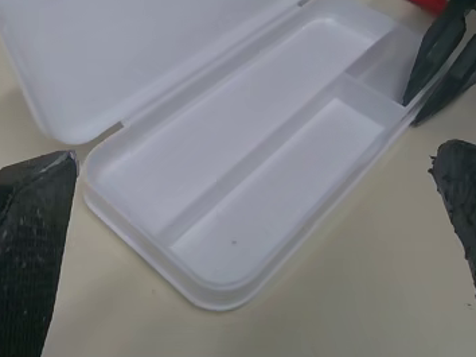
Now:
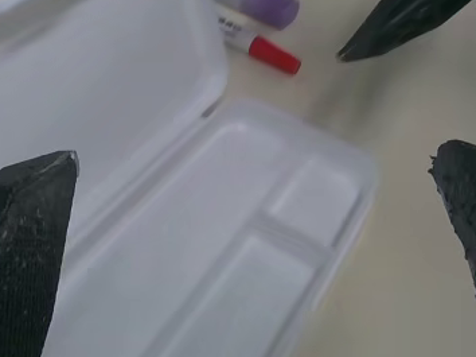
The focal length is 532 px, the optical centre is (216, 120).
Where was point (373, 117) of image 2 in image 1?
out of view
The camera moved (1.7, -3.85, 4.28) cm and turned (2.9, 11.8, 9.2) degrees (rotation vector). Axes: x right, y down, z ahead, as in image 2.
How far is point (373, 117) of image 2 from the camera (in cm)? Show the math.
Match in image 1: out of view, so can't triangulate
Depth ≈ 31.5 cm
